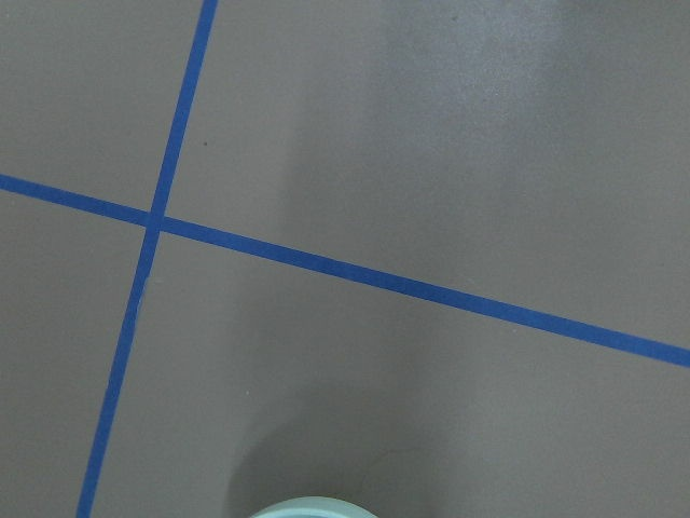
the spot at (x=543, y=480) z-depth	11.5 inches
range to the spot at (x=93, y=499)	13.0 inches
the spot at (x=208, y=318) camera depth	12.6 inches
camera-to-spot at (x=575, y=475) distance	11.5 inches
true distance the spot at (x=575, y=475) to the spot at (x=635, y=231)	5.8 inches
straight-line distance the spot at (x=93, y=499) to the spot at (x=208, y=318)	5.7 inches
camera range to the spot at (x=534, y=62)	11.7 inches
